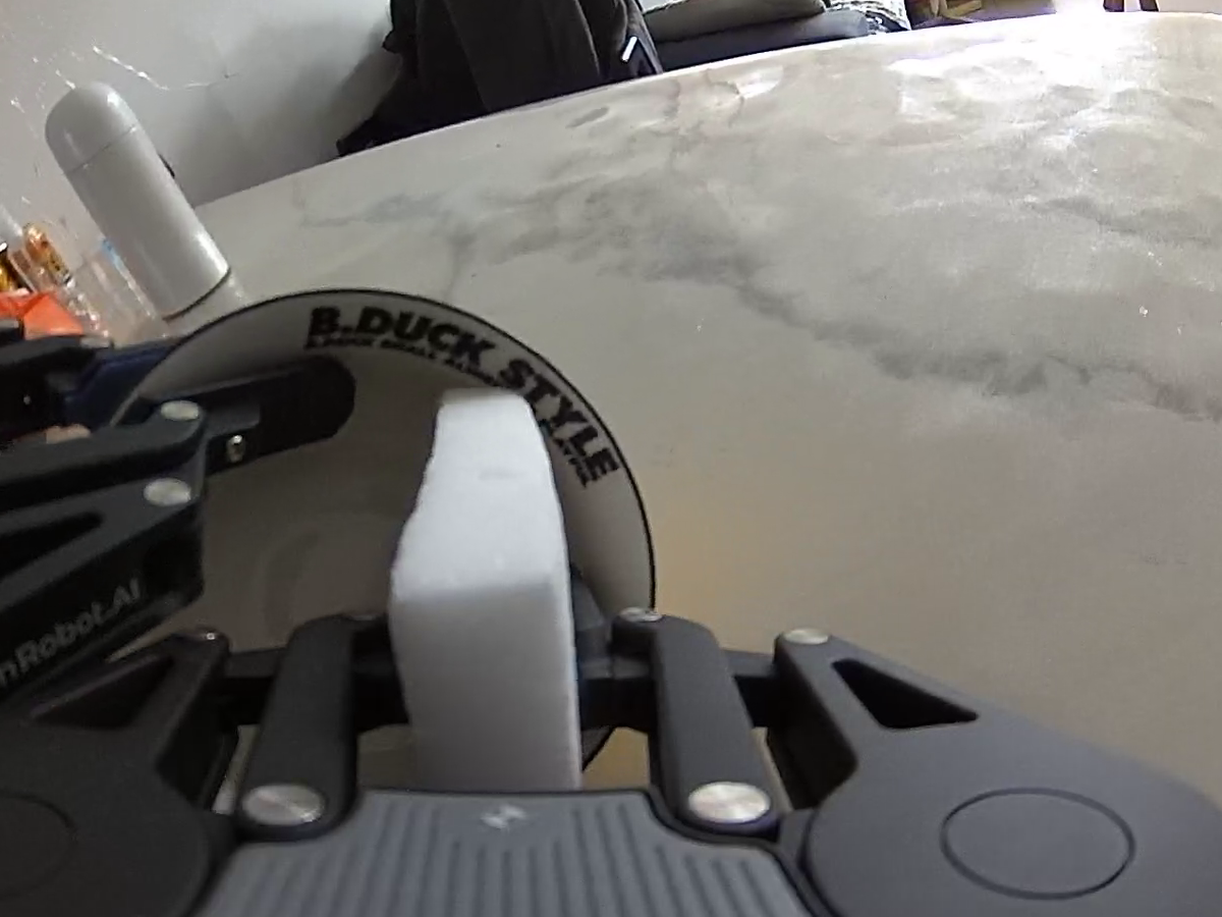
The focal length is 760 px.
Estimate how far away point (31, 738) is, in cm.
5.7
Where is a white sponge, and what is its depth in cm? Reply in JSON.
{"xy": [478, 575], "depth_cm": 8.2}
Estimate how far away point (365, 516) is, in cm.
15.4
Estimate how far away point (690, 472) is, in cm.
21.3
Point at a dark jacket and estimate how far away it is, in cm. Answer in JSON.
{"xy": [512, 5], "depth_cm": 96.3}
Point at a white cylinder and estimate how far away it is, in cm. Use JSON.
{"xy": [99, 143], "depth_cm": 44.9}
